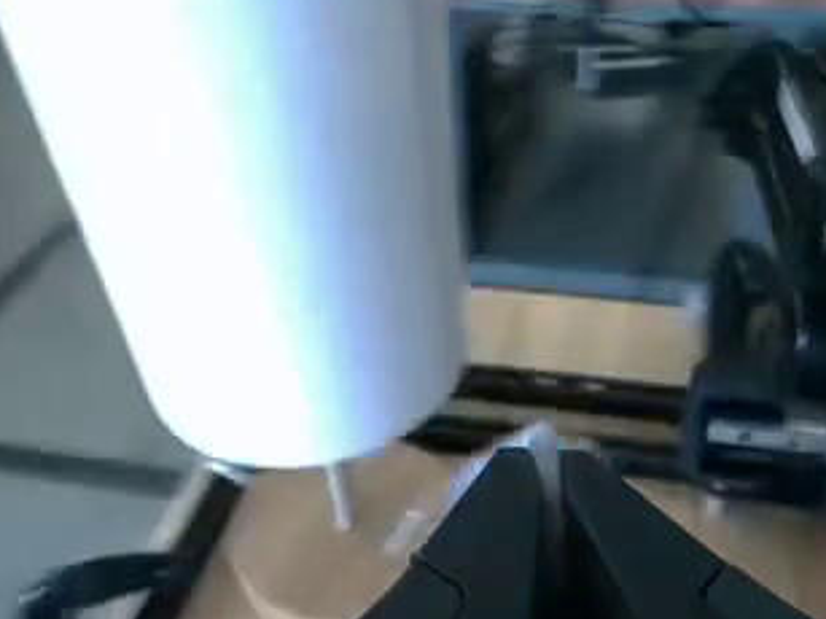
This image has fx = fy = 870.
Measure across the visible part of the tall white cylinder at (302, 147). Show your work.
Actual size: about 14.4 cm
Opposite edges: (55, 164), (453, 138)
Size in the image = sqrt((453 - 55)^2 + (164 - 138)^2) = 399 px
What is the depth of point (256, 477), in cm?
54.3
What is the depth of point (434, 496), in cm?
52.7
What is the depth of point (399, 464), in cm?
54.7
